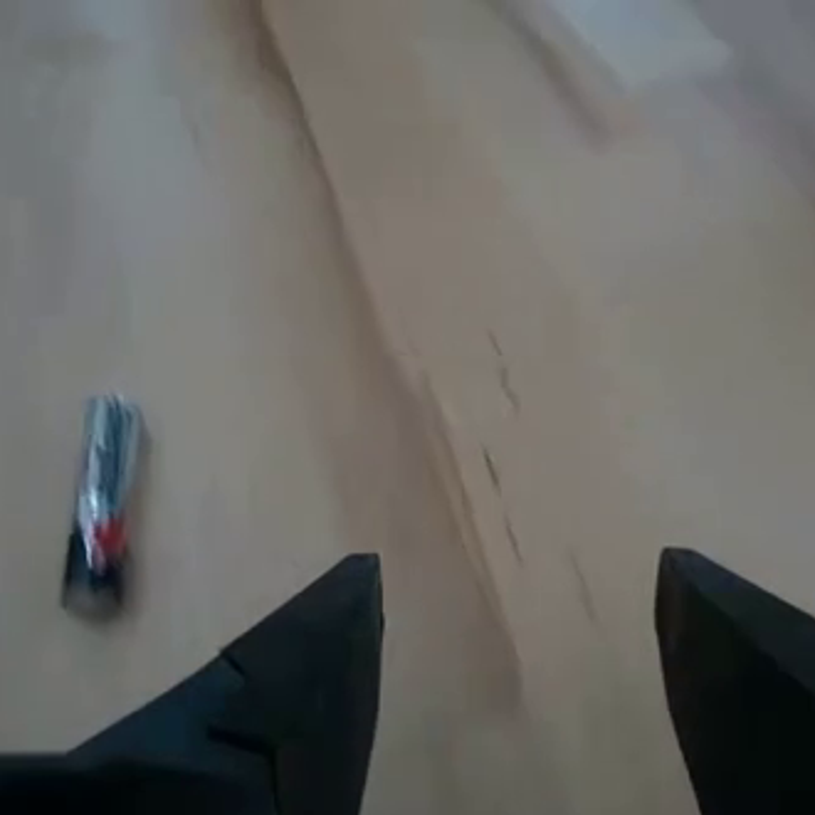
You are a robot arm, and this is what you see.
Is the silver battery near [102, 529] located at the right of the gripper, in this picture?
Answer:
nope
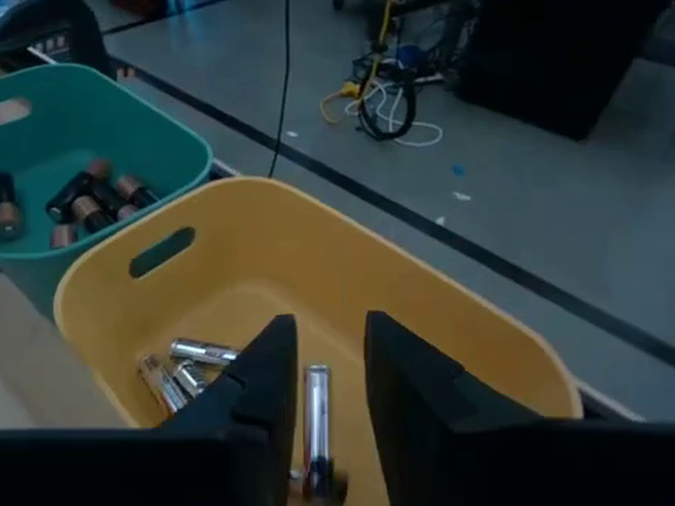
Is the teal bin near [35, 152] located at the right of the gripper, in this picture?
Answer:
nope
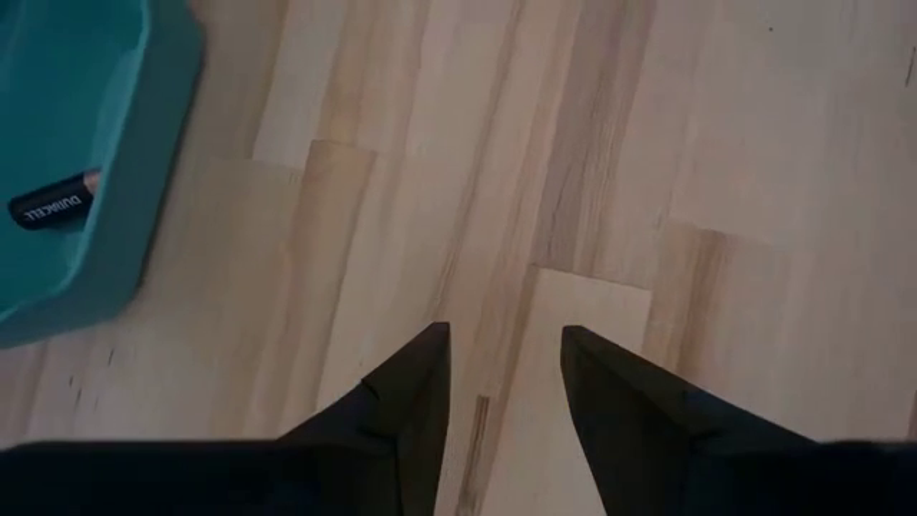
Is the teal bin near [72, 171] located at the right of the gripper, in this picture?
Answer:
nope
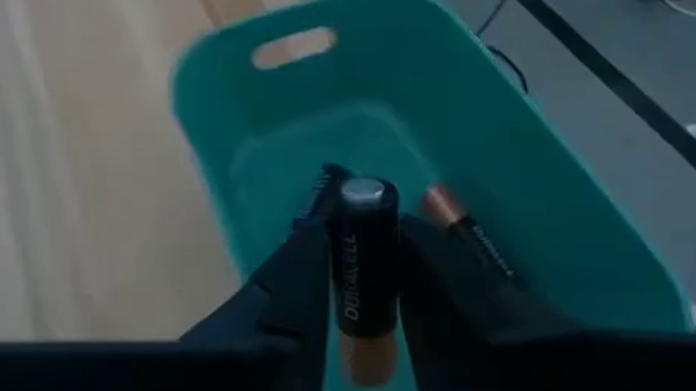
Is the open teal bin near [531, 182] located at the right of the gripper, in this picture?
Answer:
yep
